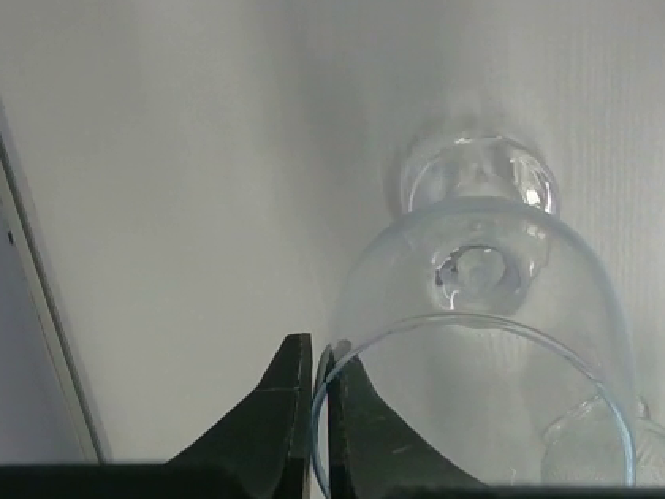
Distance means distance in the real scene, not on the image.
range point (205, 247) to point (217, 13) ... 13 cm
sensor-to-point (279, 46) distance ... 32 cm
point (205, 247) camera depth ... 36 cm
